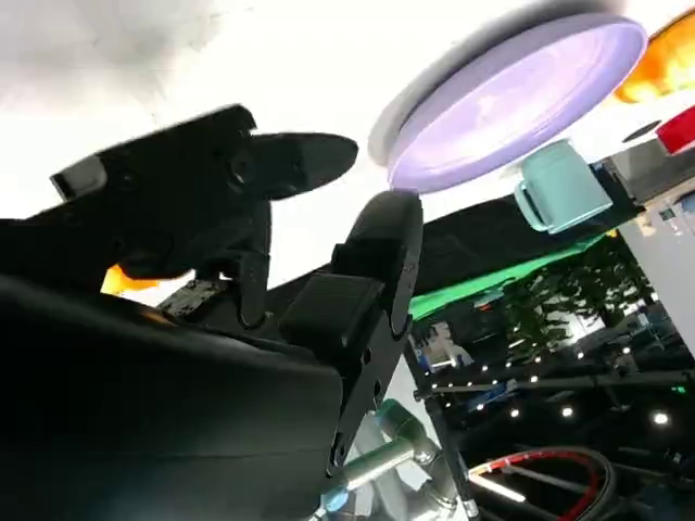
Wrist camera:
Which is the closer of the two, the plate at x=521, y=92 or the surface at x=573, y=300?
the plate at x=521, y=92
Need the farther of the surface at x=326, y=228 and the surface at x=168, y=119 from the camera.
the surface at x=326, y=228
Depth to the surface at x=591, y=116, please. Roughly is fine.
about 47 centimetres
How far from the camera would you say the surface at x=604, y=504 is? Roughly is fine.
about 360 centimetres
